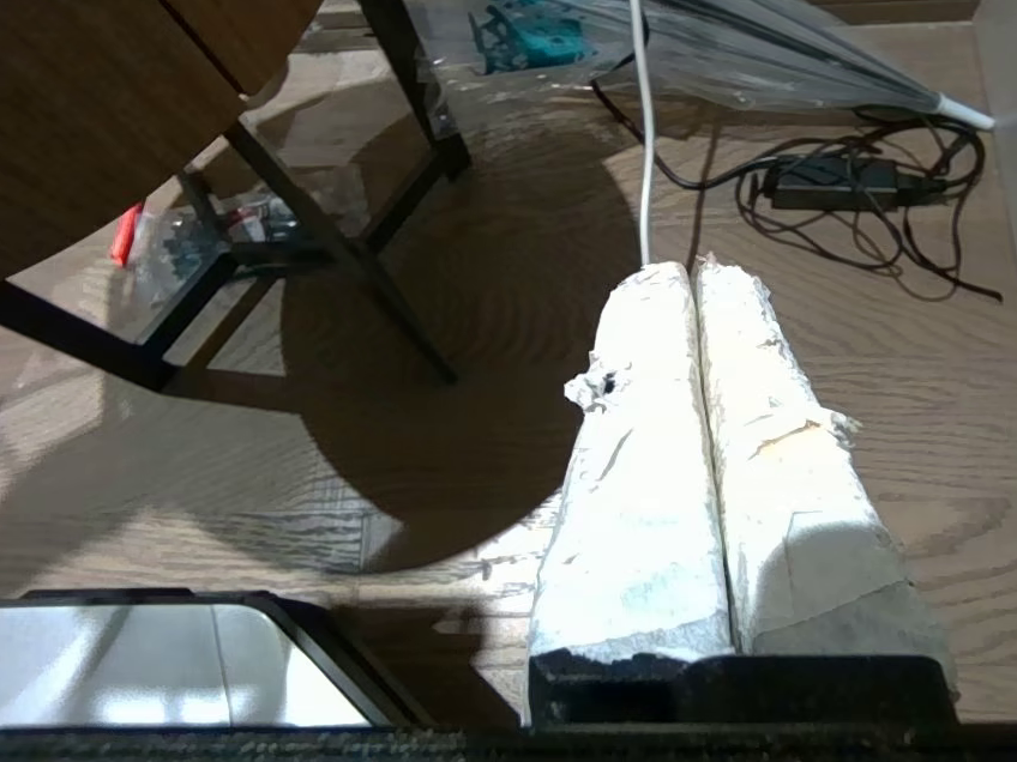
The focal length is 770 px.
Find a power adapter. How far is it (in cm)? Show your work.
Pixel: (810, 185)
Edges: (766, 183), (934, 183)
Apparent size = 934 - 766 = 168 px
Actual size ≈ 15.6 cm
Depth = focal length * actual size / apparent size = 770 * 15.6 / 168 = 71.5 cm
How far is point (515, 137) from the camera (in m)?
0.759
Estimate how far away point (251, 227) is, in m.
0.726
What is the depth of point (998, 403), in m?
0.647
